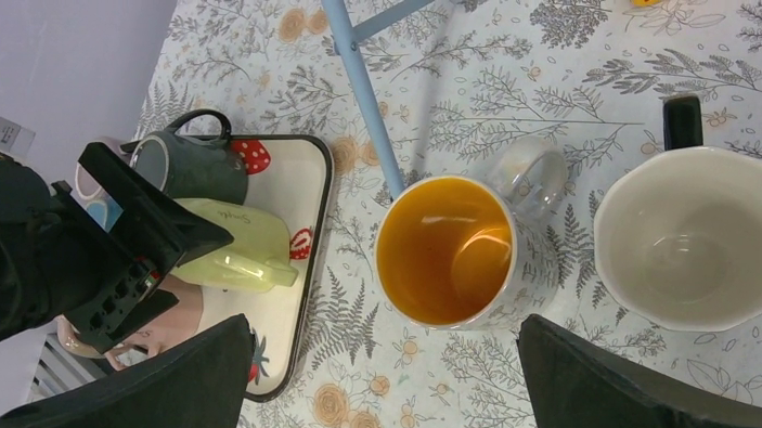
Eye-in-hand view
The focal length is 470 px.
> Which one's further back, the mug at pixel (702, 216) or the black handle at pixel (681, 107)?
The mug.
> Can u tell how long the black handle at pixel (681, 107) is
1 inch.
